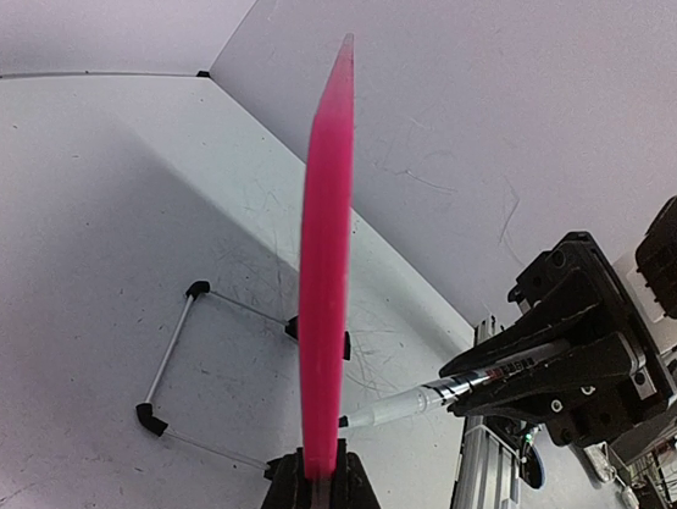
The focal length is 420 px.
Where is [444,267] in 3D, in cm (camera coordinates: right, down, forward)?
(19.5, 2.5, 74.7)

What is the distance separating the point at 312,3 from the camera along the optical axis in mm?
700

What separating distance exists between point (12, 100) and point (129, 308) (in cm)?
30.3

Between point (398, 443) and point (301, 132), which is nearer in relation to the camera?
point (398, 443)

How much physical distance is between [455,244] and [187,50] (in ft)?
2.057

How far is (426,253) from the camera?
0.752m

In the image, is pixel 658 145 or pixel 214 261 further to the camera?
pixel 658 145

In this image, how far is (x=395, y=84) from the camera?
695 mm

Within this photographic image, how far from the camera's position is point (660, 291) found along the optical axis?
0.137 meters

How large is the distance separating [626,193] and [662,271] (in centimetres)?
60.1

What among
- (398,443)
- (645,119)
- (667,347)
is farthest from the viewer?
(645,119)

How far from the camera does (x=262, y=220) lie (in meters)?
0.527

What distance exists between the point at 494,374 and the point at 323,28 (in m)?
0.735

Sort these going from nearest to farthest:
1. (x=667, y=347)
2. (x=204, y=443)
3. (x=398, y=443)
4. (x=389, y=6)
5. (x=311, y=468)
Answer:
(x=311, y=468)
(x=667, y=347)
(x=204, y=443)
(x=398, y=443)
(x=389, y=6)

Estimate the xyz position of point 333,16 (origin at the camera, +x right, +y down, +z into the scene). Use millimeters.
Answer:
(-6, -447, 695)

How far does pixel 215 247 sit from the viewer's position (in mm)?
429

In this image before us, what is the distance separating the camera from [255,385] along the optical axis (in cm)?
33.6

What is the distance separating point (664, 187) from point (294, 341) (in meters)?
0.667

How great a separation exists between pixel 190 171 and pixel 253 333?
239mm

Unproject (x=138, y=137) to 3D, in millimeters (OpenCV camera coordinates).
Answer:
(-250, -148, 467)

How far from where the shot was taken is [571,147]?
0.615 meters

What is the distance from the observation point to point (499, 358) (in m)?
0.160

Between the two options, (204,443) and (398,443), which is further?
(398,443)
